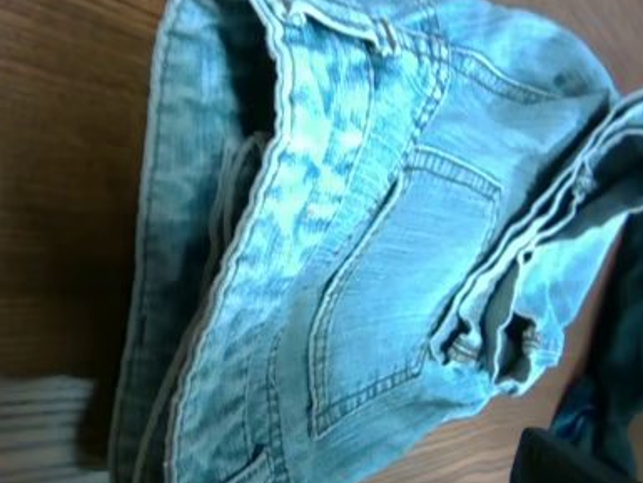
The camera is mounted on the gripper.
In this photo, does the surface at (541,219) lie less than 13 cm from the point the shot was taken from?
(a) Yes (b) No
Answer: b
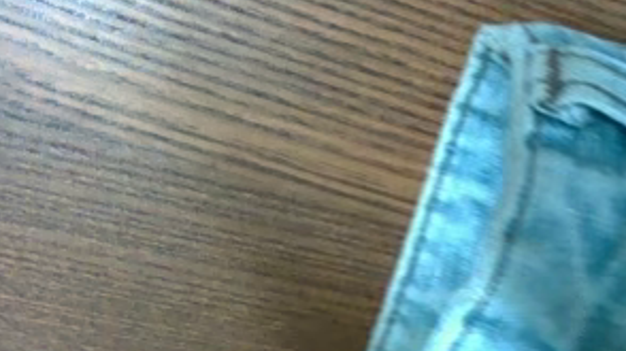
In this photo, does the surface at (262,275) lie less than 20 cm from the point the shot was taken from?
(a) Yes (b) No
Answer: a
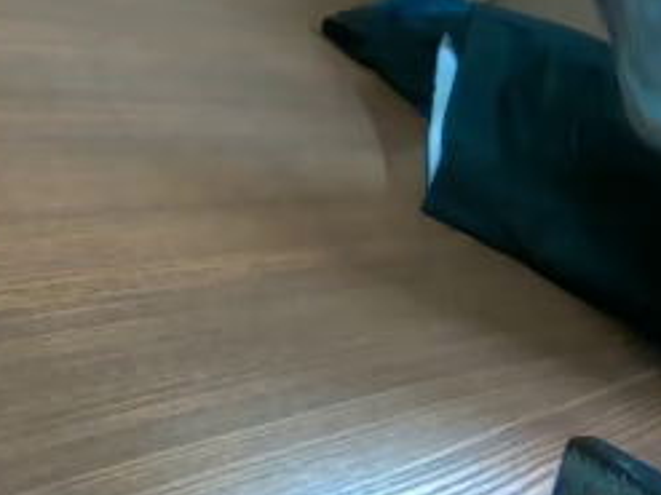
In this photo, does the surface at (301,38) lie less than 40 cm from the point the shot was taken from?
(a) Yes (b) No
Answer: b
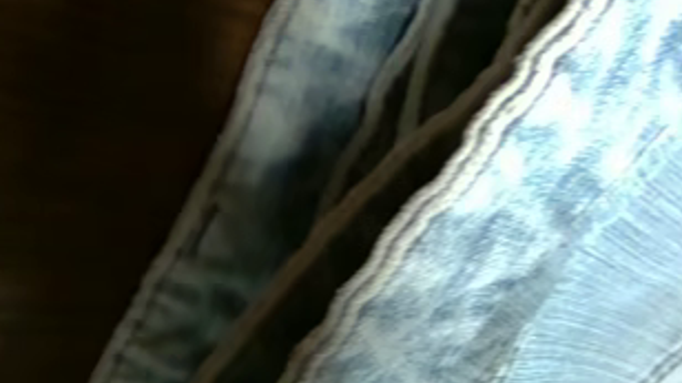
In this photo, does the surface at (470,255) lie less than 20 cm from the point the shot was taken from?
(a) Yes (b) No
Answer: a
